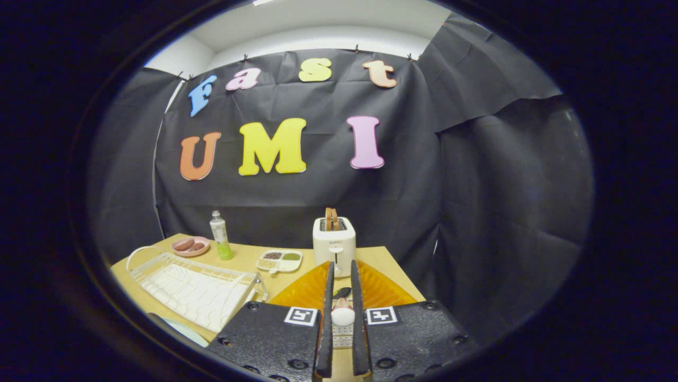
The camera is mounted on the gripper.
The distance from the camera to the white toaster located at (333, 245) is 16.8 inches.
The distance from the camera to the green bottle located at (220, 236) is 18.8 inches.
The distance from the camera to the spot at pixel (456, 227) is 25.2 inches.
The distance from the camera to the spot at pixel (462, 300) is 17.8 inches.
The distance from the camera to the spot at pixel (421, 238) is 31.4 inches.
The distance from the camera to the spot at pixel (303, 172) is 30.1 inches.
